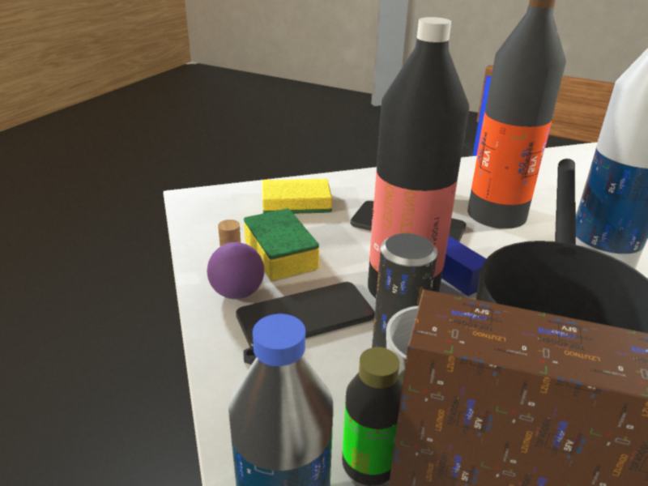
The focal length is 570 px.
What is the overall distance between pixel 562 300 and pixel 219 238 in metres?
0.41

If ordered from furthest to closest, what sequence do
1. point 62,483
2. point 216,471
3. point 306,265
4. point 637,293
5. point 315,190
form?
1. point 62,483
2. point 315,190
3. point 306,265
4. point 637,293
5. point 216,471

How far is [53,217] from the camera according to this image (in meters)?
2.60

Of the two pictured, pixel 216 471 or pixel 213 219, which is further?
pixel 213 219

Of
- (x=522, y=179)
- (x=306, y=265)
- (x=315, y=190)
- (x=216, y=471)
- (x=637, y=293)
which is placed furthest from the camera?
(x=315, y=190)

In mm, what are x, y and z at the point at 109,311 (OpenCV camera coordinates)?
(-777, 248, 2050)

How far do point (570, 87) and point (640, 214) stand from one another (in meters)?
1.18

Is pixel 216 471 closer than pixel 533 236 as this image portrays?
Yes

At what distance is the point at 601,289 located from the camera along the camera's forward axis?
1.994 ft

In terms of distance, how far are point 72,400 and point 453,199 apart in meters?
1.50

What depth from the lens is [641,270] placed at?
0.74 meters

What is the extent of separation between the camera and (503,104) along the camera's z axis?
73.3 cm

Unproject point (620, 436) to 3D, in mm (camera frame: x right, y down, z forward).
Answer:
(164, 107, 313)

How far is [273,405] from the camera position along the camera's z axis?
325 millimetres

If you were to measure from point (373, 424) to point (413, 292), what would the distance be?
0.464ft

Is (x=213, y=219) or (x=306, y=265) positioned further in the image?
(x=213, y=219)

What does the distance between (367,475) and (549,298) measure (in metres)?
0.32

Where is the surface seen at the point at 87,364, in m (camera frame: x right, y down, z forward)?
(-0.765, 0.393, 1.824)

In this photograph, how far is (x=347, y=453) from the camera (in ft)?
1.52

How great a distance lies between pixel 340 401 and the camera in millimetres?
541

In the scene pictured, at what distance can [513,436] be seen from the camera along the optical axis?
0.34 metres

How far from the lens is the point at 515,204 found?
0.80 m

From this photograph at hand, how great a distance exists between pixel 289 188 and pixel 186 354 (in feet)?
1.13
